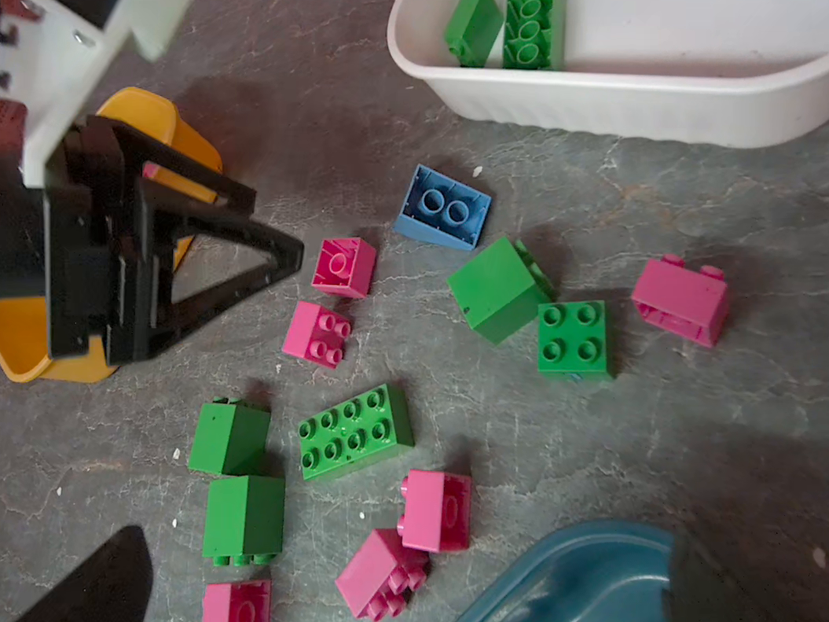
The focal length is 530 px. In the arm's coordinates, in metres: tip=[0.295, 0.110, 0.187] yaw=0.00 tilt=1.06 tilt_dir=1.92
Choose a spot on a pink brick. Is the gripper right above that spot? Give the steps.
Pink brick: pixel (386, 571)
Going straight down, the gripper lands at: (569, 560)
Gap right in the image ≈ -0.092 m
Gap up in the image ≈ -0.003 m
Image right, in the arm's axes = (cos(yaw), sin(yaw)) = (cos(0.00), sin(0.00)) = (1.000, 0.000)
Image up, in the arm's axes = (-sin(yaw), cos(yaw)) = (0.000, 1.000)
Move = gap right × image right + gap up × image up = -0.092 × (1.000, 0.000) + (-0.003) × (0.000, 1.000) = (-0.092, -0.003) m
New position = tip + move = (0.295, 0.110) + (-0.092, -0.003) = (0.203, 0.107) m
Distance to move = √((-0.092)² + (-0.003)²) = 0.092 m
Lined up (within 0.02 m)? 0.092 ≥ 0.02, so no
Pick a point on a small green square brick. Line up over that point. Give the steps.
Small green square brick: pixel (574, 325)
Going straight down, the gripper lands at: (569, 560)
Gap right in the image ≈ 0.007 m
Gap up in the image ≈ 0.091 m
Image right, in the arm's axes = (cos(yaw), sin(yaw)) = (cos(0.00), sin(0.00)) = (1.000, 0.000)
Image up, in the arm's axes = (-sin(yaw), cos(yaw)) = (0.000, 1.000)
Move = gap right × image right + gap up × image up = 0.007 × (1.000, 0.000) + 0.091 × (0.000, 1.000) = (0.007, 0.091) m
New position = tip + move = (0.295, 0.110) + (0.007, 0.091) = (0.302, 0.201) m
Distance to move = √(0.007² + 0.091²) = 0.091 m
Already lined up (within 0.02 m)? 0.091 ≥ 0.02, so no
